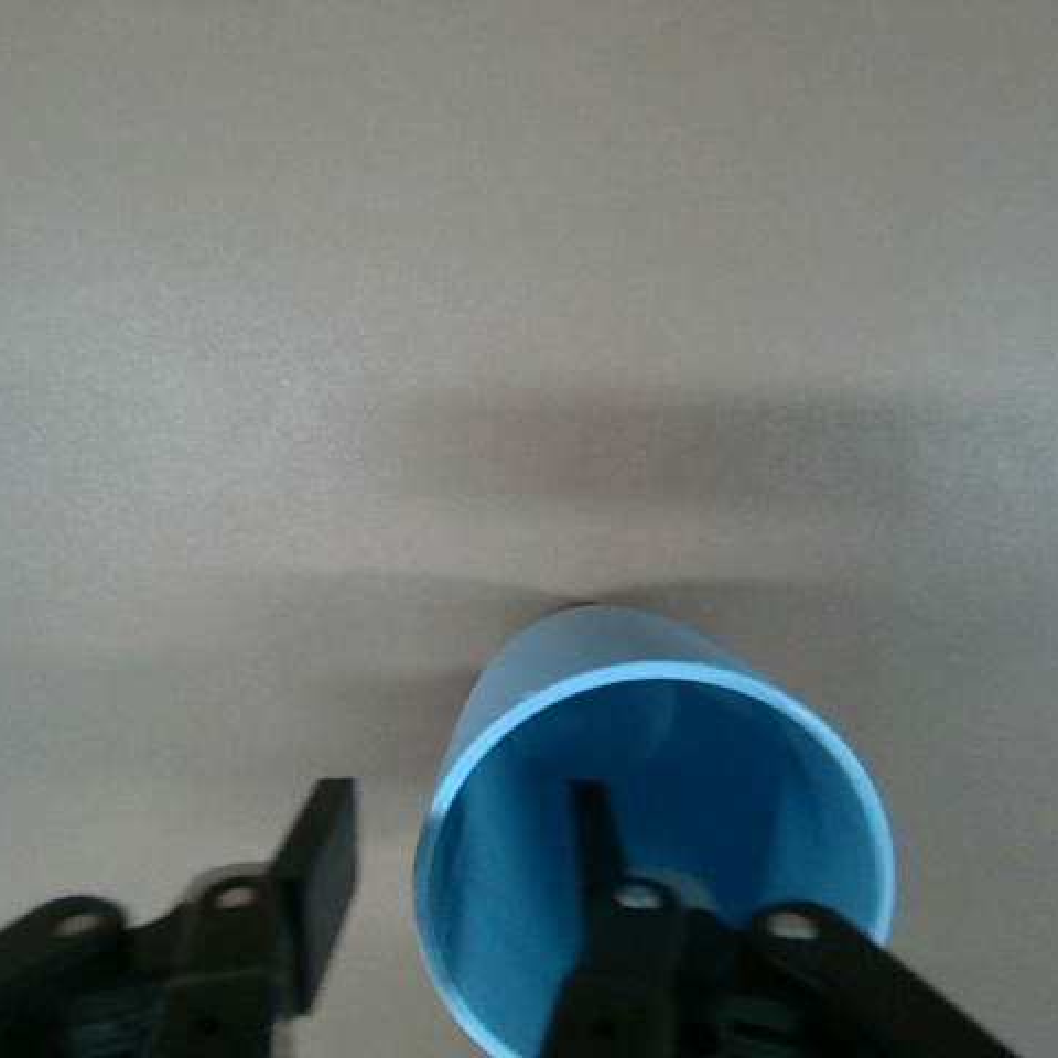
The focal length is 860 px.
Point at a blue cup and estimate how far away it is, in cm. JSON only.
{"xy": [748, 810], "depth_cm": 18.1}
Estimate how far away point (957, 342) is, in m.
0.230
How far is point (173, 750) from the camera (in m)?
0.239
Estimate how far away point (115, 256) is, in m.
0.224
